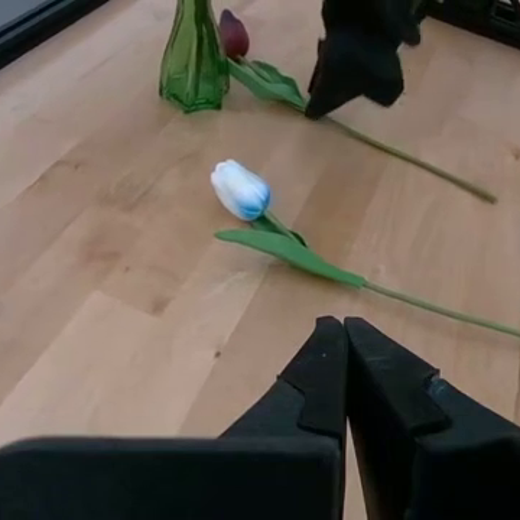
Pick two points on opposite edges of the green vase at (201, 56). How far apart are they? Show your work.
Actual span ~ 5.2 cm
Opposite edges: (163, 56), (224, 56)
Span in the image = 224 - 163 = 61 px
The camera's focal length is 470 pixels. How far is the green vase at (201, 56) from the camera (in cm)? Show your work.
Depth = focal length * actual span / span in the image = 470 * 5.2 / 61 = 40.1 cm
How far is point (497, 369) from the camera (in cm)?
31.9
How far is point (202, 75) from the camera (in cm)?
41.1
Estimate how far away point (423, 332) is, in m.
0.327
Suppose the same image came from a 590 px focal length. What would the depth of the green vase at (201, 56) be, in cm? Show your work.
Depth = focal length * actual span / span in the image = 590 * 5.2 / 61 = 50.3 cm
